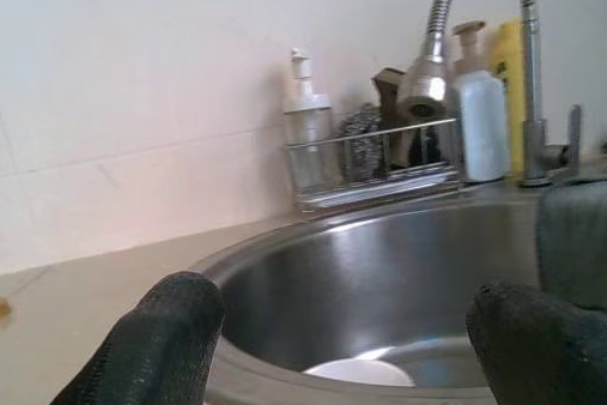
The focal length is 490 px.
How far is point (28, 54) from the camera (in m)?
0.524
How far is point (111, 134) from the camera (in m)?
0.559
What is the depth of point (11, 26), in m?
0.516
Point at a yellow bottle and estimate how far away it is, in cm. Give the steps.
Location: (508, 42)
Endpoints: (504, 23), (512, 173)
Apparent size = sqrt((512 - 504)^2 + (173 - 23)^2) = 150 px
True size ≈ 18.7 cm
Distance from the camera = focal length * true size / apparent size = 490 * 18.7 / 150 = 61.1 cm
